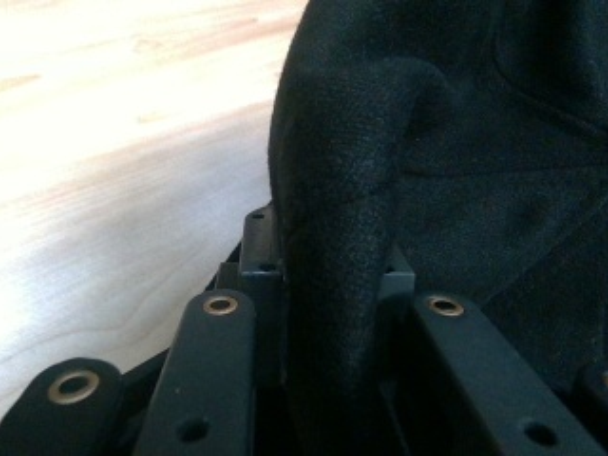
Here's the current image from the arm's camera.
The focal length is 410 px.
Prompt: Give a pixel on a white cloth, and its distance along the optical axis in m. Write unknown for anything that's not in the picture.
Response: unknown

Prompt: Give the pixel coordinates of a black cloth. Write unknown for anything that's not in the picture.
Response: column 333, row 285

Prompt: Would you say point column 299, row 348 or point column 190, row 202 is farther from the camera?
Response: point column 190, row 202

